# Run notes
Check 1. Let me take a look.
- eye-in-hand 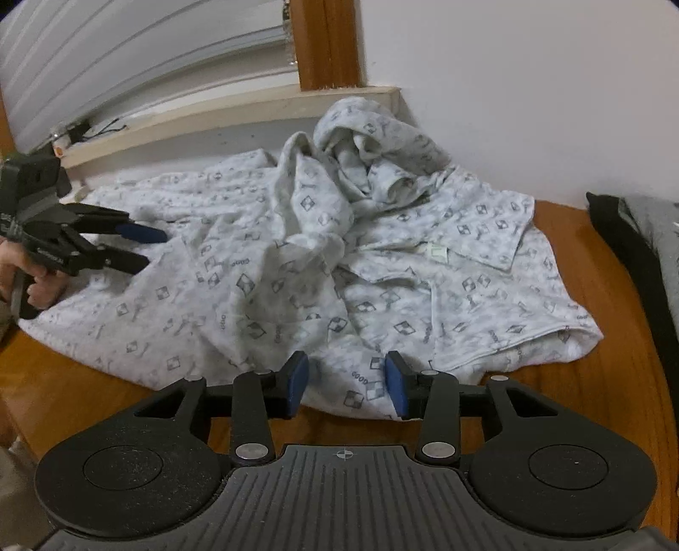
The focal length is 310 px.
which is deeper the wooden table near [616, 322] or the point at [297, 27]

The point at [297, 27], it's more distant.

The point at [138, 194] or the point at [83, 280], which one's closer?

The point at [83, 280] is nearer.

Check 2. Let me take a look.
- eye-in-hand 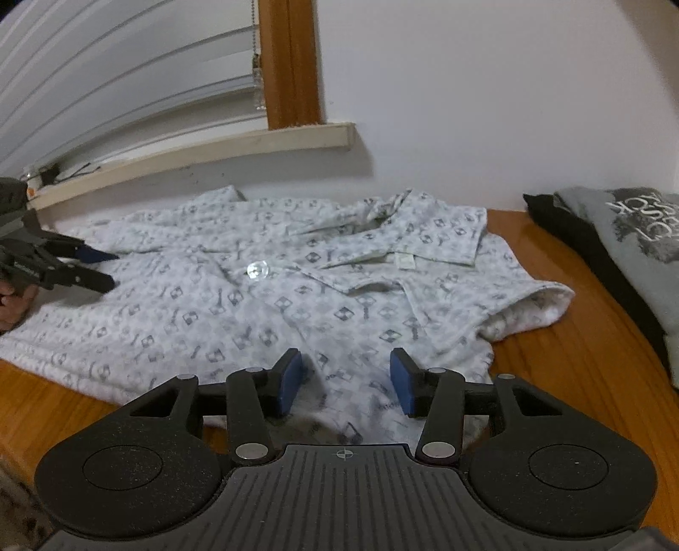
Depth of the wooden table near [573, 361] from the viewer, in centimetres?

15.8 centimeters, roughly.

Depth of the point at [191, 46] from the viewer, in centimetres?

About 38.3 centimeters from the camera.

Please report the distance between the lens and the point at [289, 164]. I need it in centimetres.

The depth is 40.9 centimeters.

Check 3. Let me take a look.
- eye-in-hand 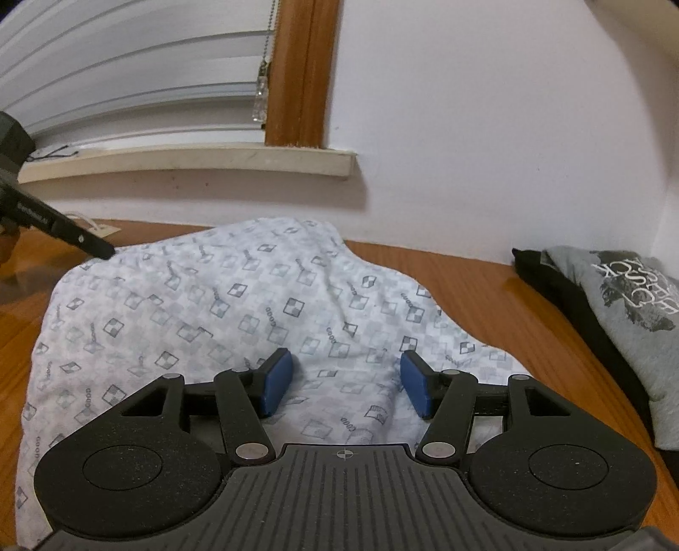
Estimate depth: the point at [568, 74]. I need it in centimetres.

Estimated at 28.1 centimeters.

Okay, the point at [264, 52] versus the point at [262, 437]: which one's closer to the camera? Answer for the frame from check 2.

Pretty sure it's the point at [262, 437].

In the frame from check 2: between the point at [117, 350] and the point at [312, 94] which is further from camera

It would be the point at [312, 94].

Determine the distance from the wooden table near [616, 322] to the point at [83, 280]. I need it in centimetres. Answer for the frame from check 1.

49.4 centimeters

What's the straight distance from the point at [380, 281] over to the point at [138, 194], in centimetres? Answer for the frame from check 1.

It's about 39.9 centimeters.

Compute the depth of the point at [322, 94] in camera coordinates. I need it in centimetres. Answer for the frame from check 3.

It's 32.7 centimeters away.

